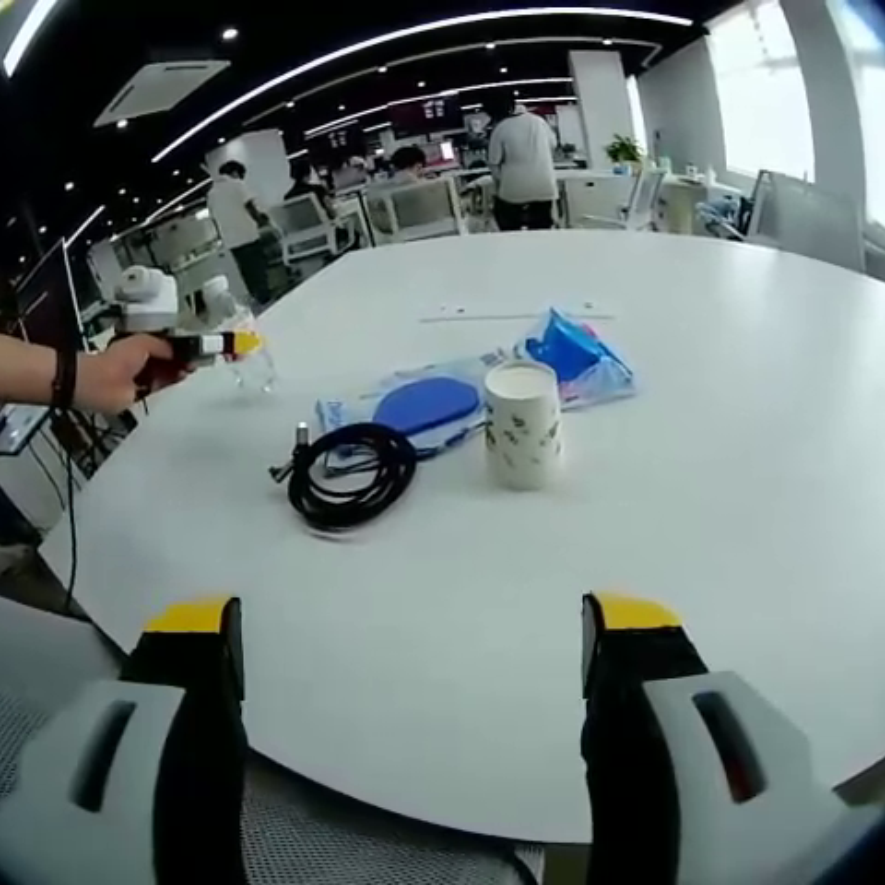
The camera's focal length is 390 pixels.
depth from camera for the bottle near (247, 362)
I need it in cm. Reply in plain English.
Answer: Relative to the camera, the bottle near (247, 362) sits at a depth of 47.9 cm.
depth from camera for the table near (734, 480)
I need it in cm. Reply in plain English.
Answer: Relative to the camera, the table near (734, 480) sits at a depth of 23.2 cm.
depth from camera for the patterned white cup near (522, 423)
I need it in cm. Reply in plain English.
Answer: Relative to the camera, the patterned white cup near (522, 423) sits at a depth of 26.3 cm.
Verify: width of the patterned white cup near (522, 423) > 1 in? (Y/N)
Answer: Y
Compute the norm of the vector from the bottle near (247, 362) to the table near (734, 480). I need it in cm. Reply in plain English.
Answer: Straight-line distance, the bottle near (247, 362) to the table near (734, 480): 55.2 cm.
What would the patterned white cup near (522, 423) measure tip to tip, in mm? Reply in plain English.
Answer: The estimate for the length of the patterned white cup near (522, 423) is 99 mm.
